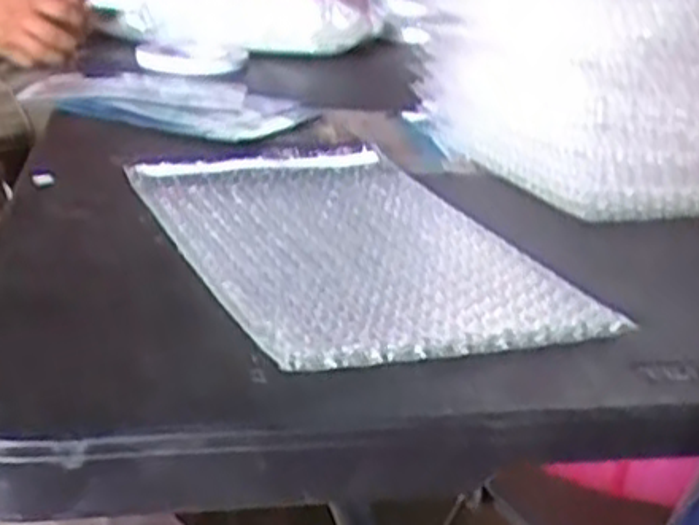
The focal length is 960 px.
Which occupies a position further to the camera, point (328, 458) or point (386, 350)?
point (386, 350)

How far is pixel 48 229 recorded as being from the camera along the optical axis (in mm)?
589

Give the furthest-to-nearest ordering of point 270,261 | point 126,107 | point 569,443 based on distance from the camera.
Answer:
point 126,107 → point 270,261 → point 569,443

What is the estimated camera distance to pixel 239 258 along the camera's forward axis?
0.52 m

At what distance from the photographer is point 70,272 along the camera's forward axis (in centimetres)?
52.9

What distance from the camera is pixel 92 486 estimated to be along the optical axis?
1.207 feet

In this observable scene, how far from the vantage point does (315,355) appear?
41.1cm

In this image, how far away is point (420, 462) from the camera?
0.39m

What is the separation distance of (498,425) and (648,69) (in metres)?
0.30

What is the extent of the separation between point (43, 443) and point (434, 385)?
0.528 ft

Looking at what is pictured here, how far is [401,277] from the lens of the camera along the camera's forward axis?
0.51 m

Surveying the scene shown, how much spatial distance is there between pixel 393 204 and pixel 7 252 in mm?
240

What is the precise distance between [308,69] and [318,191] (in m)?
0.56

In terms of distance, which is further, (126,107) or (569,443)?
(126,107)

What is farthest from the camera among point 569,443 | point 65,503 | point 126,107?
point 126,107

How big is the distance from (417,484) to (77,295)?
214 mm

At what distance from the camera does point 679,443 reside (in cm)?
41.4

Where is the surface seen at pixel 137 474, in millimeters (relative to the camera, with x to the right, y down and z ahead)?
(-82, 82, 371)

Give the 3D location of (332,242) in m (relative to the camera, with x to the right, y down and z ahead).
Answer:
(-0.010, -0.012, 0.562)

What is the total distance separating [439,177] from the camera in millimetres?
753

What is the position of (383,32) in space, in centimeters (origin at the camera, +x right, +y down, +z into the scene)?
(4.7, -31.8, 132.3)

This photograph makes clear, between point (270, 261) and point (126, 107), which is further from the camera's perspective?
point (126, 107)

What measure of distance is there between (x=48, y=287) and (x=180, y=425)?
166mm
